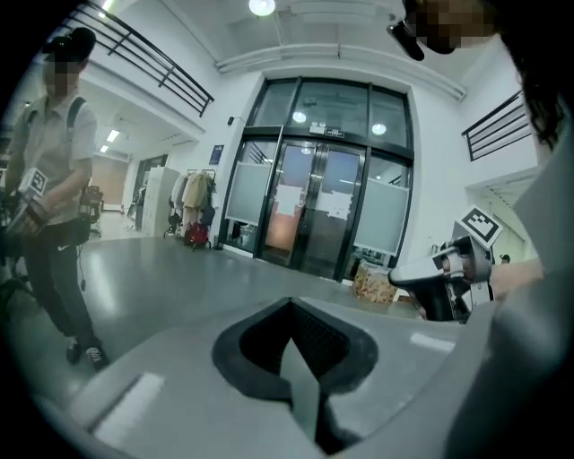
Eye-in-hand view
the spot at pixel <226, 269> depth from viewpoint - 180cm.
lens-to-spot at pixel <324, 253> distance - 227cm.
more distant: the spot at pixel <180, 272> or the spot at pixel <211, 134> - The spot at pixel <211, 134>.
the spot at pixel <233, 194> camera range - 264cm.
